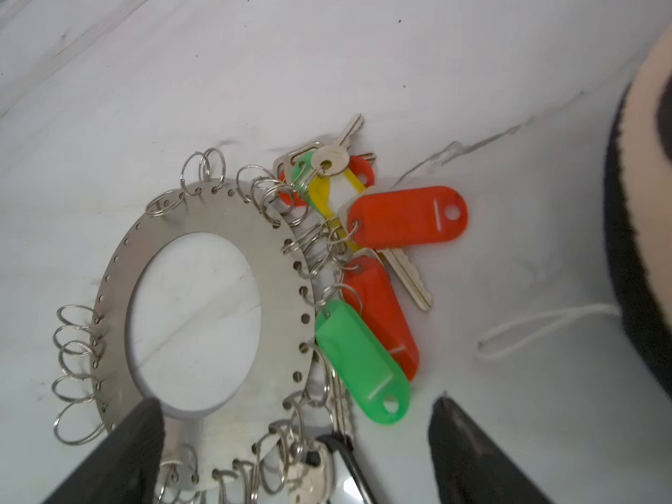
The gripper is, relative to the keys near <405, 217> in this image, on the left.
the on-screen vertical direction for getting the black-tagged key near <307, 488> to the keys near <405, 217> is up
